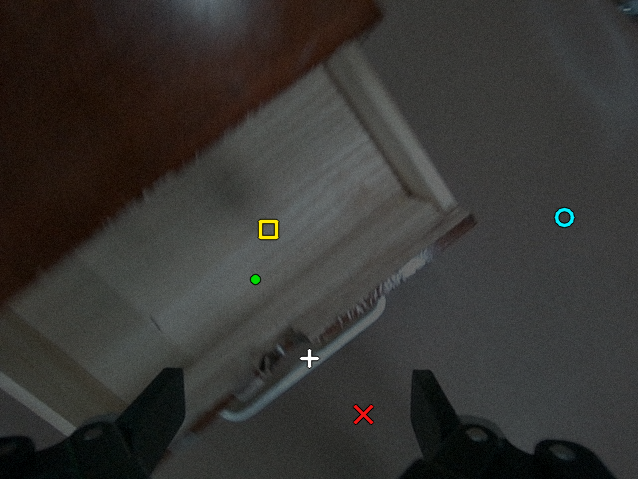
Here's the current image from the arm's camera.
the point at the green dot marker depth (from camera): 12.7in
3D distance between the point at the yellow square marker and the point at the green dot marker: 1.7in
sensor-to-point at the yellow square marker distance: 12.4in
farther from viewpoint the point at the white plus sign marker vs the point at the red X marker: the point at the red X marker
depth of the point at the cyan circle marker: 18.8in
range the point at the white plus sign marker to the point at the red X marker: 10.7in
